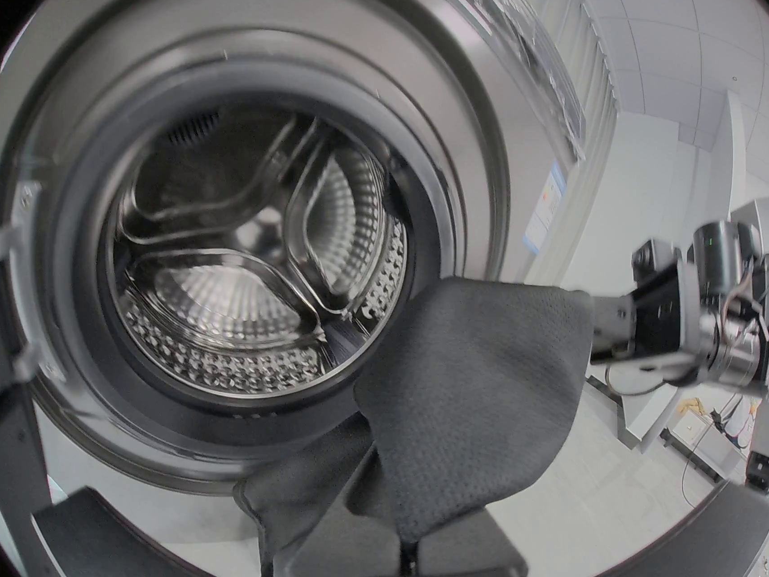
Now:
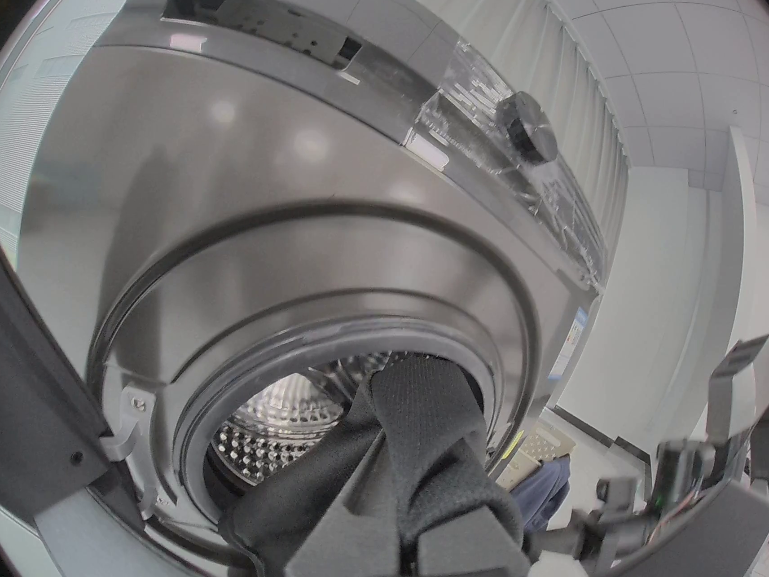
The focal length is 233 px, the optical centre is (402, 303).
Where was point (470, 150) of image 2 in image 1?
out of view
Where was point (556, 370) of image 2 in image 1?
[533, 236]
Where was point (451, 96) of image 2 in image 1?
out of view
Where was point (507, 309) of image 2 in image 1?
[457, 100]
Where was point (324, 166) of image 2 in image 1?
out of view
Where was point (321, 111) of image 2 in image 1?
out of view
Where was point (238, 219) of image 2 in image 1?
out of view
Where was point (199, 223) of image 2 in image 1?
out of view
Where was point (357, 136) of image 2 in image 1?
out of view
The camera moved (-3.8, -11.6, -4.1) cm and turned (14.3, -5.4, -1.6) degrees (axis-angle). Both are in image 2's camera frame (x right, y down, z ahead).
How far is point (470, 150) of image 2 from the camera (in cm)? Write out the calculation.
Same point in image 1: out of view, so can't triangulate
Depth ≈ 12.7 cm
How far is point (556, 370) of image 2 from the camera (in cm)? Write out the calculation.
Same point in image 1: (533, 236)
Lens distortion: too large to triangulate
Depth ≈ 30.1 cm
